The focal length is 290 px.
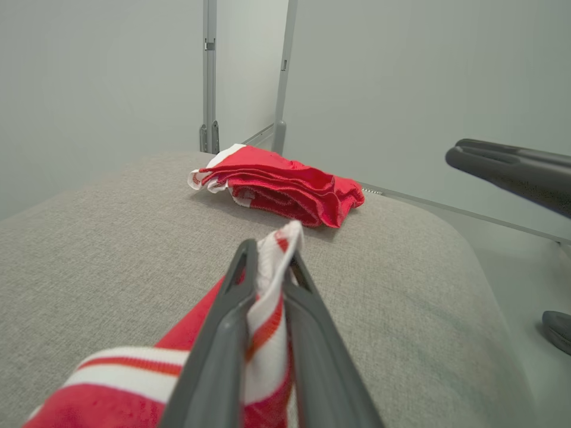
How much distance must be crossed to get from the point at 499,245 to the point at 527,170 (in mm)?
1126

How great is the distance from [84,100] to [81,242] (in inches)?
20.84

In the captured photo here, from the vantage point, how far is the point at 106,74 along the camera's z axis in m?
0.64

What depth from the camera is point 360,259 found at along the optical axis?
28.2 centimetres

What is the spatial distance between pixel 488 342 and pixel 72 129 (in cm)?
77.6

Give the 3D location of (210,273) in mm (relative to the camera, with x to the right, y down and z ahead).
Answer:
(-59, 47, 227)

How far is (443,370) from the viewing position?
197mm

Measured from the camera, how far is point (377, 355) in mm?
196

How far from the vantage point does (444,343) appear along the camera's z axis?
0.22 metres

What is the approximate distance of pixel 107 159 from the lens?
71.2cm

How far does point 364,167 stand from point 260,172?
2.958ft

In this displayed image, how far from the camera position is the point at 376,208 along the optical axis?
383 millimetres

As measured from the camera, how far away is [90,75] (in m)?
0.61

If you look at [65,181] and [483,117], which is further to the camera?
[483,117]

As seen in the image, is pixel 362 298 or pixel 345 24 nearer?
pixel 362 298

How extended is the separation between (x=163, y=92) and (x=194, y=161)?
1.701 ft

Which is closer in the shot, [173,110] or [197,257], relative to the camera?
[197,257]

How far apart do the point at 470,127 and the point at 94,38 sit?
107.4 cm

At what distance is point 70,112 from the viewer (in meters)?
0.59

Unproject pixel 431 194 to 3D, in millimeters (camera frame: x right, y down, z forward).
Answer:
(540, -71, 1100)

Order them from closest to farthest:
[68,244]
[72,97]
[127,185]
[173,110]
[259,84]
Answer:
[68,244] < [127,185] < [72,97] < [173,110] < [259,84]

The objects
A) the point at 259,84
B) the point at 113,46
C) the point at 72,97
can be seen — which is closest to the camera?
the point at 72,97

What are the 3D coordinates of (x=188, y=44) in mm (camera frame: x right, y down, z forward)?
(-290, -508, 874)
